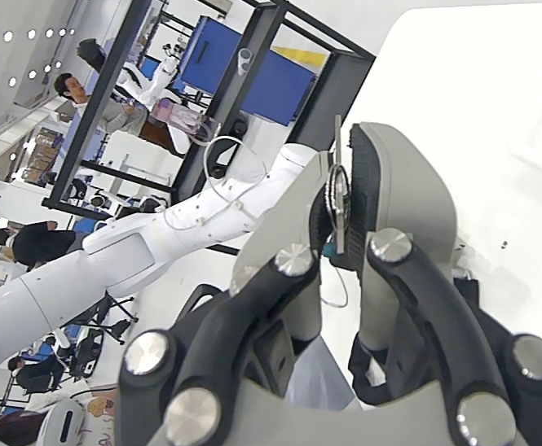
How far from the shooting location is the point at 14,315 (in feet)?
1.91

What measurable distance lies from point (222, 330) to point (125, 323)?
5.09 meters

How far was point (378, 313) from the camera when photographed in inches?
3.69

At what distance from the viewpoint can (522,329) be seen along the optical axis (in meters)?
0.38

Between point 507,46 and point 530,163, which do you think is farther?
point 507,46

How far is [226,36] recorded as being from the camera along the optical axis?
6.504 ft

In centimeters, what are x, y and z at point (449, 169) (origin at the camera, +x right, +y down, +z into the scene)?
(24.5, -7.2, 51.6)

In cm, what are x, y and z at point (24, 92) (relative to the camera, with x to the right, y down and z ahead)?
(-352.3, -187.3, 594.5)

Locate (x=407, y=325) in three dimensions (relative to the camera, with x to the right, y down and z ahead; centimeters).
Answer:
(2.7, 2.1, 8.1)

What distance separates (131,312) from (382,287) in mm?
5214

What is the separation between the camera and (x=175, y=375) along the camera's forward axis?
8.1cm

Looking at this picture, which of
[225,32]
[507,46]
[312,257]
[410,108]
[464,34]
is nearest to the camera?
[312,257]

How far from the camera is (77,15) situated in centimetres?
568.0

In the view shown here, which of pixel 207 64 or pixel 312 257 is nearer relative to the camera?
pixel 312 257

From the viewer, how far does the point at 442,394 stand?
0.06 m

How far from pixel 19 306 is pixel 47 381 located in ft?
17.89

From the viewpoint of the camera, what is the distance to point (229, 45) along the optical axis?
2.01 meters

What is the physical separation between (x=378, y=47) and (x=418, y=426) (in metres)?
2.12

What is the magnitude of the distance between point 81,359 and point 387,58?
547.0 centimetres

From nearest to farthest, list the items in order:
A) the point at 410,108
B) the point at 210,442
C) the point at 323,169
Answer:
the point at 210,442 → the point at 323,169 → the point at 410,108

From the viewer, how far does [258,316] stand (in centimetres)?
8.0

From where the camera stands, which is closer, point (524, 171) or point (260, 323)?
point (260, 323)
